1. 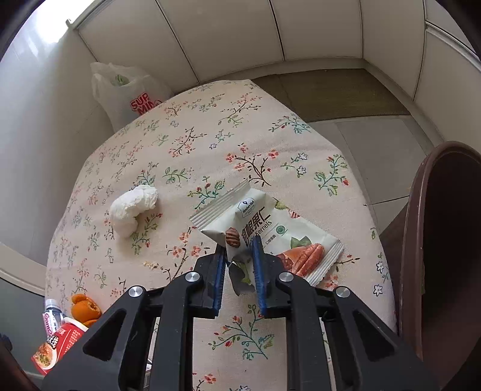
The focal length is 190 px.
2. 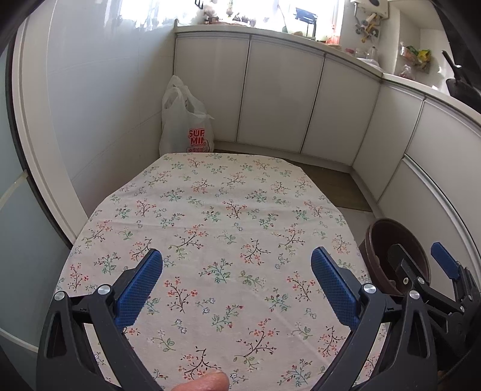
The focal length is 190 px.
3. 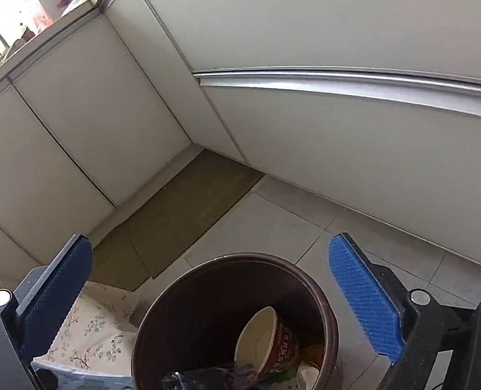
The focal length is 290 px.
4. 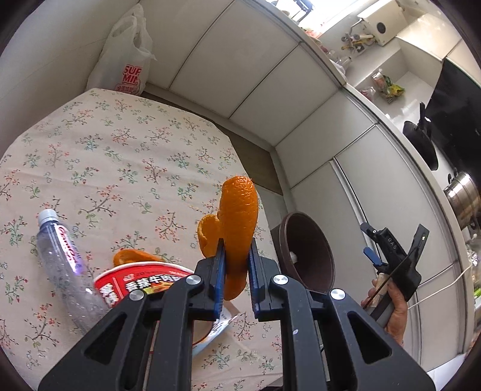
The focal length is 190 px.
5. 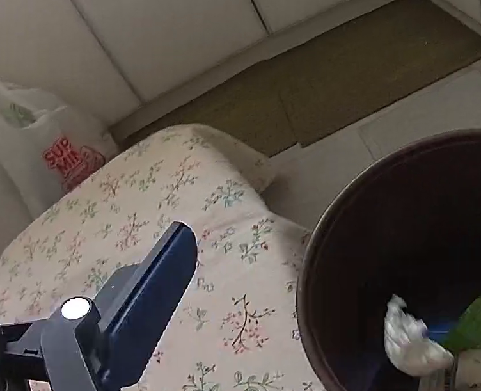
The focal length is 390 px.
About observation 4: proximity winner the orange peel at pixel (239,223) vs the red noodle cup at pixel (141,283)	orange peel
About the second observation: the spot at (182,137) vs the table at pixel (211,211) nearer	table at pixel (211,211)
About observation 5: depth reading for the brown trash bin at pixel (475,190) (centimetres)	32
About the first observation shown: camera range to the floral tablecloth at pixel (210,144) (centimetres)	21
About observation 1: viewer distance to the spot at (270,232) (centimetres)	13
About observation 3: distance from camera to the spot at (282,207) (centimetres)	82
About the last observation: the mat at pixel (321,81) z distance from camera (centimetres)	90
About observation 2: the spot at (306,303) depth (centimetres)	25
